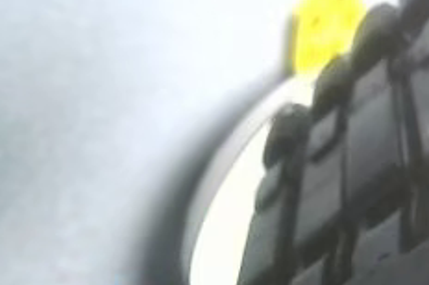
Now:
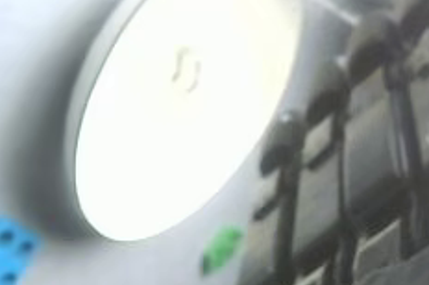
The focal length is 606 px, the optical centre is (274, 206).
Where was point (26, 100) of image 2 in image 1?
[157, 197]
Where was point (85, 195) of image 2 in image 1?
[195, 281]
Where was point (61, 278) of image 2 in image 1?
out of view
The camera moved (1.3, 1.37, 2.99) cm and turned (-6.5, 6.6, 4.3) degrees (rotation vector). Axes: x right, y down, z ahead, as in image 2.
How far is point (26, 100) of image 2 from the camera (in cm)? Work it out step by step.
In image 1: (157, 197)
Lens distortion: small
With the camera's turn undone = (157, 197) rotated by (6.5, -6.6, -4.3) degrees = (78, 138)
Parallax in x = 78 - 26 = 52 px
Pixels from centre = 78 - 274 = -196 px
Depth = (focal length * move right - pixels from centre * move ahead) / parallax = (606 * 1.3 - (-196) * 2.99) / 52 = (787.8 - (-586.04)) / 52 = 1373.84 / 52 = 26.4 cm
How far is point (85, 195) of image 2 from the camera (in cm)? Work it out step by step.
In image 1: (195, 281)
Lens distortion: small
With the camera's turn undone = (195, 281) rotated by (6.5, -6.6, -4.3) degrees = (127, 221)
Parallax in x = 127 - 85 = 42 px
Pixels from centre = 127 - 274 = -147 px
Depth = (focal length * move right - pixels from centre * move ahead) / parallax = (606 * 1.3 - (-147) * 2.99) / 42 = (787.8 - (-439.53)) / 42 = 1227.33 / 42 = 29.2 cm
